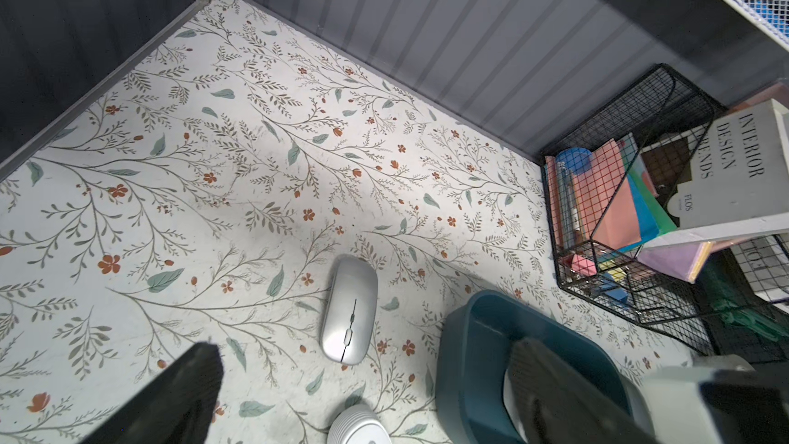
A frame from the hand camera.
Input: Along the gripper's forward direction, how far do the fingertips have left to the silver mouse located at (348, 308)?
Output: 18.5 centimetres
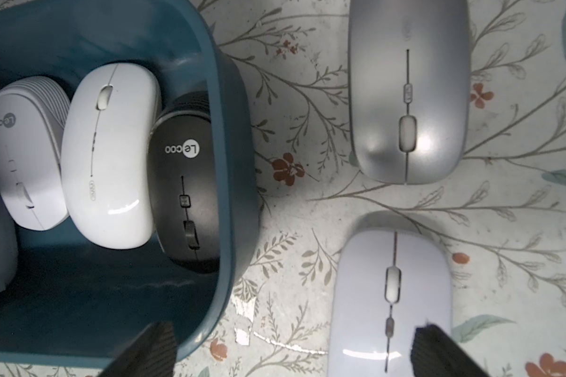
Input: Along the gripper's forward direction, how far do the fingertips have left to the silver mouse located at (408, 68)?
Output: 9.0 centimetres
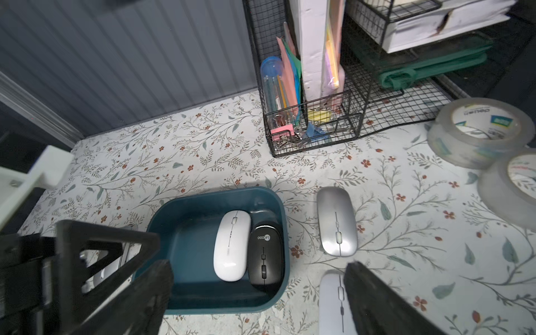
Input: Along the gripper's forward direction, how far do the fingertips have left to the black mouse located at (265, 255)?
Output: 13.9 centimetres
